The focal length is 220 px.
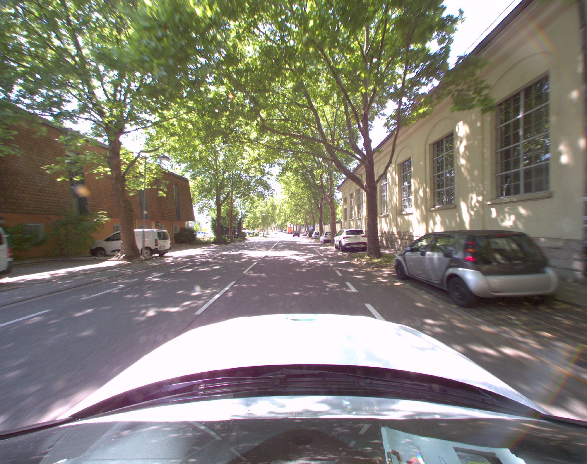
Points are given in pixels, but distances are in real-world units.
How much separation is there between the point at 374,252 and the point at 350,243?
4449mm

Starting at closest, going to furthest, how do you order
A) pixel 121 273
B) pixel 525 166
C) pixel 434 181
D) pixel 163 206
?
pixel 525 166 < pixel 121 273 < pixel 434 181 < pixel 163 206

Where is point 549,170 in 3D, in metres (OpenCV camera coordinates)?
(6.84, -1.61, 5.97)

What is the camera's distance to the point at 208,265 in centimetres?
1030

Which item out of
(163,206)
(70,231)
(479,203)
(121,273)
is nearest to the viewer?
(479,203)

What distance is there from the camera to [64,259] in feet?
40.0

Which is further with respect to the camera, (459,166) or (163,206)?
(163,206)

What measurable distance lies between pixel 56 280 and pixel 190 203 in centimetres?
2215

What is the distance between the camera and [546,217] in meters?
6.09

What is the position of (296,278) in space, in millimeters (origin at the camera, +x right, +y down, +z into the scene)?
(-33, 1533, 7178)

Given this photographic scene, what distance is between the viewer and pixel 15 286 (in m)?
6.93

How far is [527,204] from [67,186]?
21922 millimetres

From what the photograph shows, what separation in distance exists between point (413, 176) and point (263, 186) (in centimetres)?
2052

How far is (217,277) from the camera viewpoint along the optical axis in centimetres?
749

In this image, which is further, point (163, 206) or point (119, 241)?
point (163, 206)

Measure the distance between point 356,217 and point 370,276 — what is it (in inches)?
756

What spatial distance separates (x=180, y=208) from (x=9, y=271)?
64.3 ft

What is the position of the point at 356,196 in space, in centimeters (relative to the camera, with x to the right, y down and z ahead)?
(684, -399, 2558)

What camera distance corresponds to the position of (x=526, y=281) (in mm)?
3954

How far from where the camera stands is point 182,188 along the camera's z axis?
88.6 feet

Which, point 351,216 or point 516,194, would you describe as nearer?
point 516,194

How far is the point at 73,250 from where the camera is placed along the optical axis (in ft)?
40.9

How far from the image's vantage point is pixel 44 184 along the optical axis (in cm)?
1203
